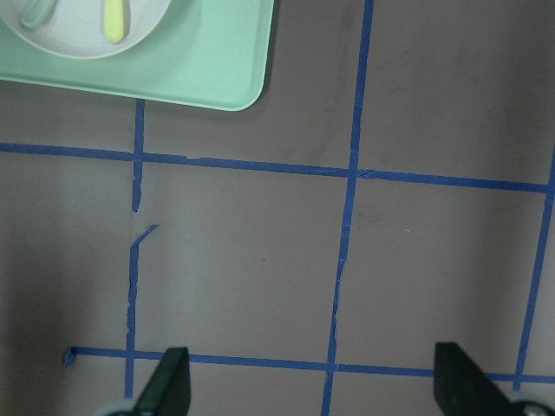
Operator: Someone wants to drag the tray at (203,58) to the plate at (72,32). Do they drag it right or left in the picture?
Robot: left
Operator: Is 60 cm of forward travel too little to carry the fingertips to the point where they line up with the tray at (203,58)?
Robot: no
